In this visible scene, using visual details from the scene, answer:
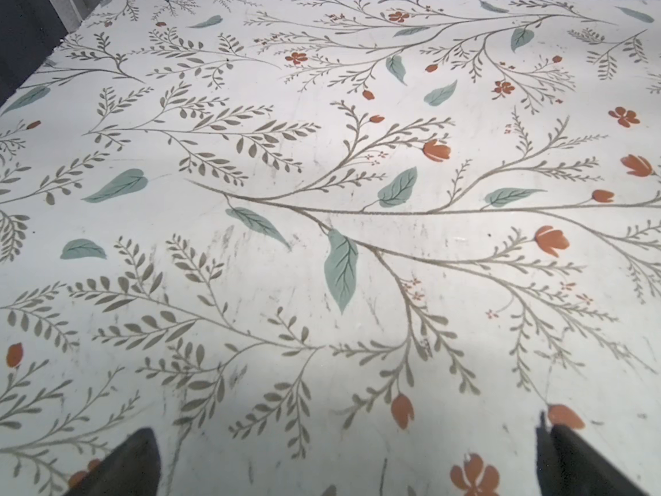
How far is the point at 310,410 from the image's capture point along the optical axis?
0.145 m

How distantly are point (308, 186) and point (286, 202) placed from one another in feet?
0.049

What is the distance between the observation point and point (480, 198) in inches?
7.56

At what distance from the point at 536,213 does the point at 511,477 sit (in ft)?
0.366

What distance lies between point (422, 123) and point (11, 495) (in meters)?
0.235

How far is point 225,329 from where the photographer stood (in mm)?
164

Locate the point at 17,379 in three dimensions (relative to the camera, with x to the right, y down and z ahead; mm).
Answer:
(-122, 47, 160)

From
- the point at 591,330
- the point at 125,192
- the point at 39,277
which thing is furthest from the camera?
the point at 125,192

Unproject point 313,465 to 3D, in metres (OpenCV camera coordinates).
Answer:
(-0.005, 0.068, 0.135)

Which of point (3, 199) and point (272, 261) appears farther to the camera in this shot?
point (3, 199)

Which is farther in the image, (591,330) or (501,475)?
(591,330)

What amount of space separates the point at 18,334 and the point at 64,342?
2.2 cm

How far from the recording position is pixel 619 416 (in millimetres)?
135

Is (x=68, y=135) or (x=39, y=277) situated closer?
(x=39, y=277)

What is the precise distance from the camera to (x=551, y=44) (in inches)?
10.41

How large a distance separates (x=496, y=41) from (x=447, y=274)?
19.4cm

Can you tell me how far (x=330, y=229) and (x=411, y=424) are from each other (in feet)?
0.288

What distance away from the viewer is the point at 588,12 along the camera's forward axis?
285 mm

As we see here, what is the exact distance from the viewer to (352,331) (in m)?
0.160

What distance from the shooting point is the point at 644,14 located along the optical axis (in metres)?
0.279

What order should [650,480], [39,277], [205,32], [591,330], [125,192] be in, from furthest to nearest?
[205,32]
[125,192]
[39,277]
[591,330]
[650,480]

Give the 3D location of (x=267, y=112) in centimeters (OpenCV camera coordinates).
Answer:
(-3.9, -8.0, 24.1)

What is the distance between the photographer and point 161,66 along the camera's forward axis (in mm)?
277
